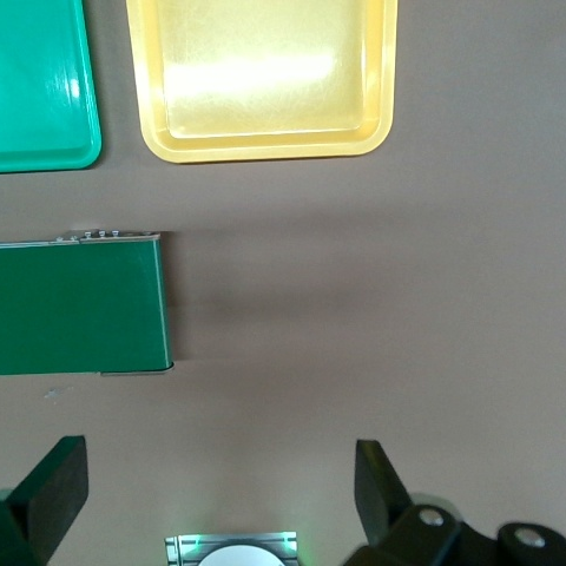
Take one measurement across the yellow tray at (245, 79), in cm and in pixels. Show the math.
Actual size ≈ 26.5 cm
Edge pixels: (136, 81), (393, 81)
Apparent size = 393 - 136 = 257 px
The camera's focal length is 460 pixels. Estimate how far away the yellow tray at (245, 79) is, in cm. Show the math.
Depth = focal length * actual size / apparent size = 460 * 26.5 / 257 = 47.4 cm
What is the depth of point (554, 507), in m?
0.67
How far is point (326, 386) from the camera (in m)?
0.61
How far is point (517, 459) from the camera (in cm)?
64.3
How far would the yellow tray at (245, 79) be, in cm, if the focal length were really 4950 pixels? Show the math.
Depth = focal length * actual size / apparent size = 4950 * 26.5 / 257 = 510.4 cm
